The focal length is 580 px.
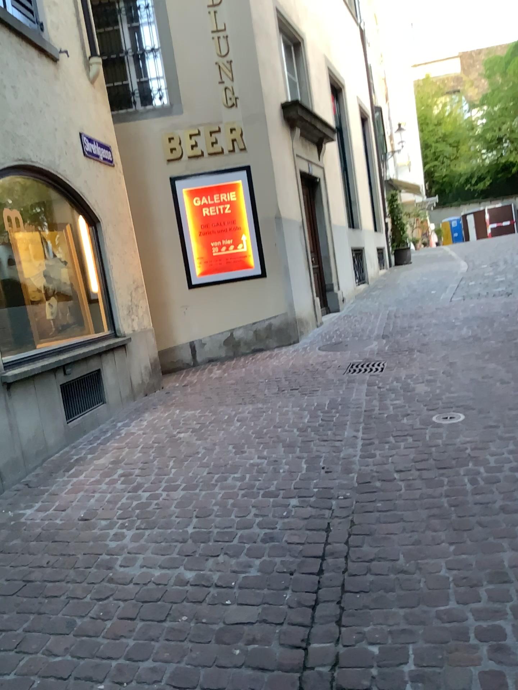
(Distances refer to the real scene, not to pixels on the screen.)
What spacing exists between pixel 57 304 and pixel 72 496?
5.97 feet

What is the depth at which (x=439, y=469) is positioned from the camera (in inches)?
122

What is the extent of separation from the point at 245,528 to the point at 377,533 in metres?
0.62

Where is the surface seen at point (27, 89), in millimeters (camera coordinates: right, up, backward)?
(-1742, 1877, -4359)

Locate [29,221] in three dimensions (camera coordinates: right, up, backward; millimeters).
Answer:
(-1715, 876, -4344)

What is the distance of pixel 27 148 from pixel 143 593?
341cm

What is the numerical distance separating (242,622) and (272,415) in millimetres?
2512

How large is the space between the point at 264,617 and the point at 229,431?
7.22 feet

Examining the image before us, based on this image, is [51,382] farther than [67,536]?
Yes

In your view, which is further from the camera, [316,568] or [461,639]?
[316,568]

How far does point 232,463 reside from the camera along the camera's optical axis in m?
3.58

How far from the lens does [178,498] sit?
3.14 meters

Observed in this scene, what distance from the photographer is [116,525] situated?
2.90 m

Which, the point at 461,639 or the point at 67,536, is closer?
the point at 461,639

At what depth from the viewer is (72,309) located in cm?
481

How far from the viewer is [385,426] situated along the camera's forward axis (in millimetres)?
3938

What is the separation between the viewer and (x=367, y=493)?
295cm

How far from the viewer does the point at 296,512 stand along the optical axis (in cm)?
284

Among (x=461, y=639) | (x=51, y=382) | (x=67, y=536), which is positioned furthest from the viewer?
(x=51, y=382)

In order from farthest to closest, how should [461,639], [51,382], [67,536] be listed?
[51,382] > [67,536] > [461,639]

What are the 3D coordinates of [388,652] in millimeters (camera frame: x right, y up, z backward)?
(414, -999, -1830)

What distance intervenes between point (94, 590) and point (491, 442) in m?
2.25

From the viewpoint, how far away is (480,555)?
2250 millimetres
